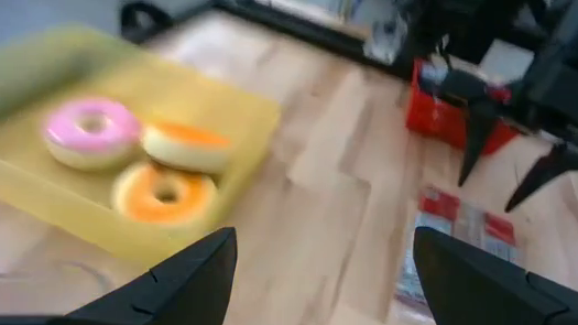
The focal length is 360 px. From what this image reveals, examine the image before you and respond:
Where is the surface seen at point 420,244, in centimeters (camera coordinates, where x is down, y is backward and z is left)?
(2.4, -10.1, -3.8)

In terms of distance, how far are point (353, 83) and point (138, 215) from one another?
1.310ft

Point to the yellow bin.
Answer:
[6,163]

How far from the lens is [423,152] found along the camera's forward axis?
465 millimetres

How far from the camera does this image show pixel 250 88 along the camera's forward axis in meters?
0.492

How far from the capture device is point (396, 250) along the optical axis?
0.337 metres

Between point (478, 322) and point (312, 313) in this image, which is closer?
point (478, 322)

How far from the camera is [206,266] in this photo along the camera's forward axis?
0.257 feet

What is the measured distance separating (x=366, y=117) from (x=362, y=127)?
0.088 feet

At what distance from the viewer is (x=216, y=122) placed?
15.34 inches

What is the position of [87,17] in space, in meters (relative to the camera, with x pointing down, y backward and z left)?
(-0.962, -2.405, 1.335)

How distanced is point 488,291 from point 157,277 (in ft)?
0.219

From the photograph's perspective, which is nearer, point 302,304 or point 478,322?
point 478,322

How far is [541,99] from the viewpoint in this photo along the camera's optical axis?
296 mm

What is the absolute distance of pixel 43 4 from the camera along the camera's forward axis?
239.8 cm

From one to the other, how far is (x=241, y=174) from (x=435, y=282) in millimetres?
236

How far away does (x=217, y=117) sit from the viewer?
38.5cm

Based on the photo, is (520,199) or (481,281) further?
(520,199)
